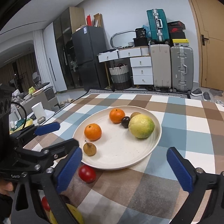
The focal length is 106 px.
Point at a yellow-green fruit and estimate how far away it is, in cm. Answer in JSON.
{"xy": [141, 126], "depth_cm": 21.6}
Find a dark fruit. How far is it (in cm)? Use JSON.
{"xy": [125, 122], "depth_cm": 27.7}
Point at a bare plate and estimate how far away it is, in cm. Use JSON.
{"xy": [119, 155], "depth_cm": 21.7}
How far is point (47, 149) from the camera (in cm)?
8.9
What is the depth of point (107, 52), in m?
1.838
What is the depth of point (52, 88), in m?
1.683
